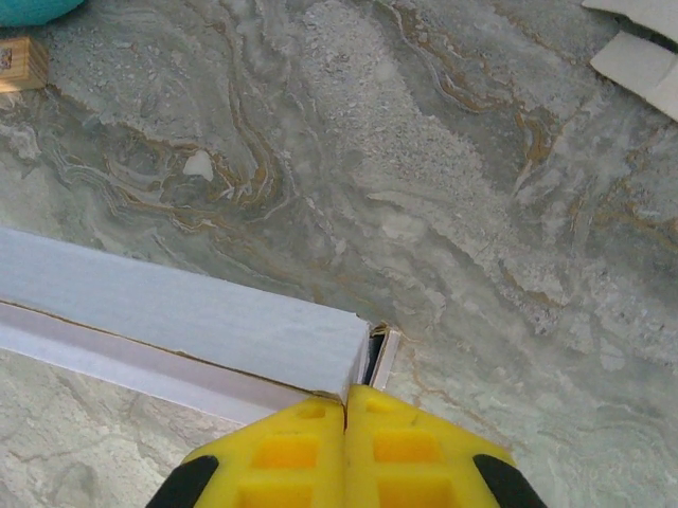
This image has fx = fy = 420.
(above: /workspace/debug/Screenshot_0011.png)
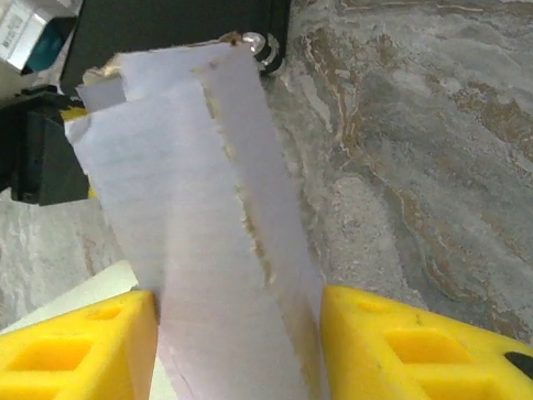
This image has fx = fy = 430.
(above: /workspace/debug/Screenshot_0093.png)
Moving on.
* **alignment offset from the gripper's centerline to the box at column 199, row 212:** left by 0.3in and up by 1.0in
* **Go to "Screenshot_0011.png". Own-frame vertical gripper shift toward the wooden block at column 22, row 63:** up
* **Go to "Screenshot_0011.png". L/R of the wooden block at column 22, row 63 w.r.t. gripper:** left
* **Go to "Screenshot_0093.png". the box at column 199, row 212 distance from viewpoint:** 3.1in
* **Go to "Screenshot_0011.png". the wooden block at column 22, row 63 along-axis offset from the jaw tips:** 9.2in
